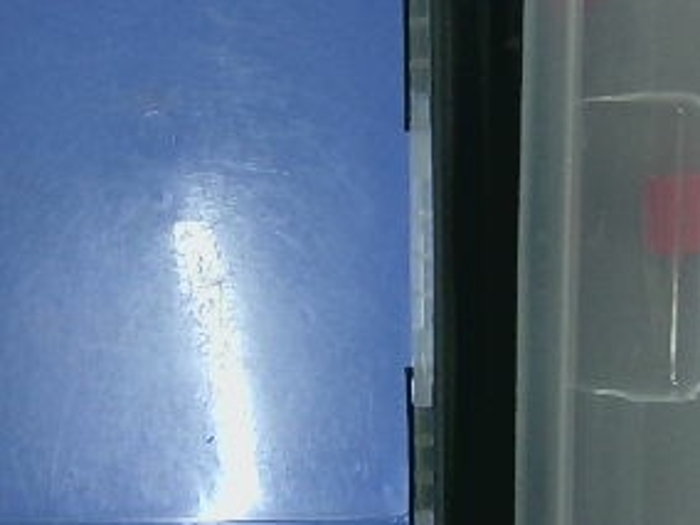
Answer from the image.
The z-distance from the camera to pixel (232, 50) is 480 mm.
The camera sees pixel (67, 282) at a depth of 499 mm.
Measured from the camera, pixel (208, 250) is 493 mm away.
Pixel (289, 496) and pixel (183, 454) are 49 mm apart.
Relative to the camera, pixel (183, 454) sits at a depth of 506 mm.
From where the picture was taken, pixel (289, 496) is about 505 mm away.
